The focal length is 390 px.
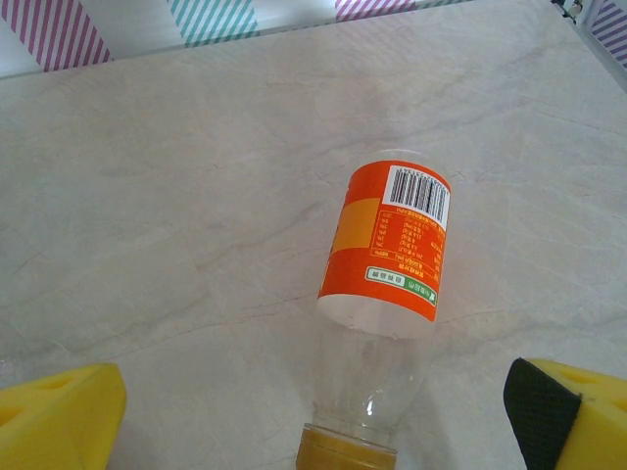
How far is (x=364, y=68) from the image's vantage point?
0.355 meters

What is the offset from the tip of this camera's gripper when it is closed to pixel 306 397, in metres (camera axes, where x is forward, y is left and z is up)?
(0.108, 0.003, -0.049)

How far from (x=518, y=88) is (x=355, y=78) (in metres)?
0.136

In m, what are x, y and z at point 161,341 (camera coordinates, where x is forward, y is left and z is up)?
(0.230, 0.089, -0.063)

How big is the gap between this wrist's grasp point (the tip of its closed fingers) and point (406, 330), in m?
0.110

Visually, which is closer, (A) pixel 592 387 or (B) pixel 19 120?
(A) pixel 592 387

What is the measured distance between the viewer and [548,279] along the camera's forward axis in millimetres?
216

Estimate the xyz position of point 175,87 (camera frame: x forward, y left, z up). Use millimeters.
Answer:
(383, 133, 149)

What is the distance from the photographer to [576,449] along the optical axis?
2.74 inches

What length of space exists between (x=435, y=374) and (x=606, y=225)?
142 millimetres

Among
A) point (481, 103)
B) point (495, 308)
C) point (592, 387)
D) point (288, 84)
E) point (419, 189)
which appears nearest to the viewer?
point (592, 387)

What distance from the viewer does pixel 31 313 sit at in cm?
25.6

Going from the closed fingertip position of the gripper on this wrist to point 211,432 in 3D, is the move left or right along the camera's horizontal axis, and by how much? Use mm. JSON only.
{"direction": "left", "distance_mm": 52}

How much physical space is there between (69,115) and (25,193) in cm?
10.3

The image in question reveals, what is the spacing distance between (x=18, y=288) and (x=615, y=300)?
1.235ft

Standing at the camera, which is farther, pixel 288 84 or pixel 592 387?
pixel 288 84

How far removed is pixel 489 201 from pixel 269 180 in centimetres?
15.5

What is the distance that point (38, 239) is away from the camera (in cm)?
29.4

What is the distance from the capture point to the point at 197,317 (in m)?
0.236

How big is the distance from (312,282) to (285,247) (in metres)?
0.033

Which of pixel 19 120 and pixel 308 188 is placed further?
pixel 19 120

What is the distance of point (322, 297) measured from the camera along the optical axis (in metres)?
0.182

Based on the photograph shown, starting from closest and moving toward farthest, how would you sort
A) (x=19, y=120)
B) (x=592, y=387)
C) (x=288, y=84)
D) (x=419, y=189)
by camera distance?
(x=592, y=387) → (x=419, y=189) → (x=288, y=84) → (x=19, y=120)

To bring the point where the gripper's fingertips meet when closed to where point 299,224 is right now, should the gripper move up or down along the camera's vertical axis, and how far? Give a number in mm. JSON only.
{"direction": "up", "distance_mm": 43}

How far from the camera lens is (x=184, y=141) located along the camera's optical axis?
1.095ft

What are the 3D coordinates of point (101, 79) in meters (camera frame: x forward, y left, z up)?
(0.415, 0.226, 0.170)

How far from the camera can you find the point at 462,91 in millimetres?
317
